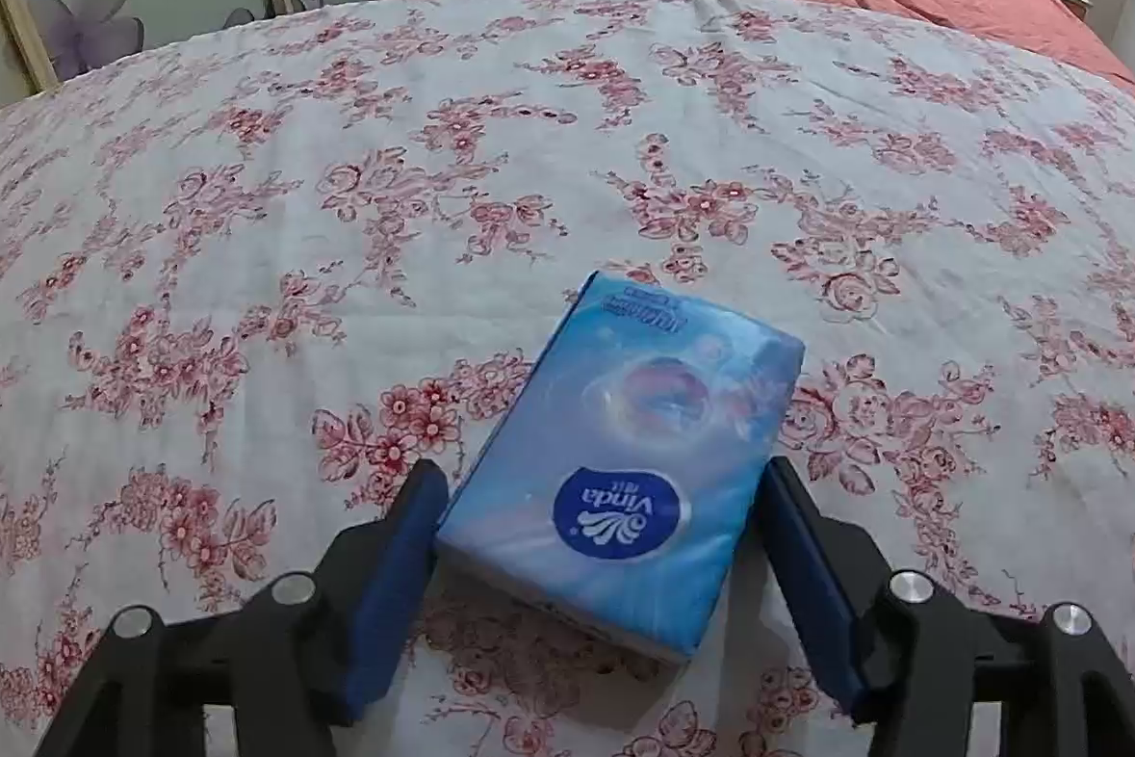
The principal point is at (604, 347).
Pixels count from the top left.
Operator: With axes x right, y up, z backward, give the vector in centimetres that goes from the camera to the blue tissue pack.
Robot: 0.1, -2.9, -10.1
